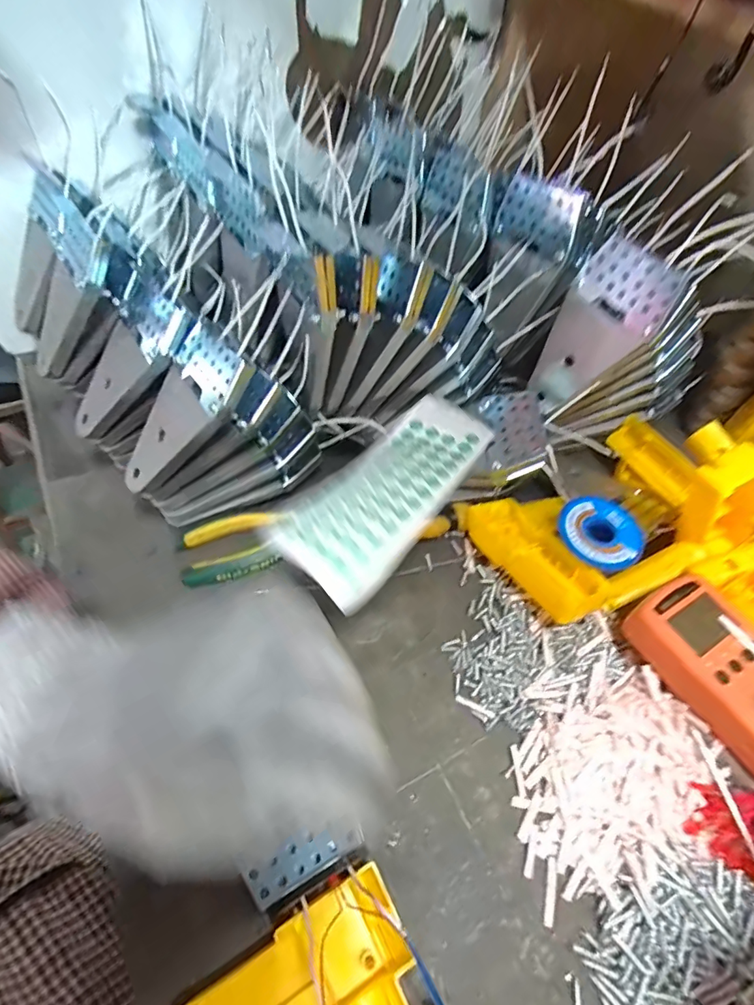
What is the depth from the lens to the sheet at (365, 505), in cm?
30.2
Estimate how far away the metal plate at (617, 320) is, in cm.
37.2
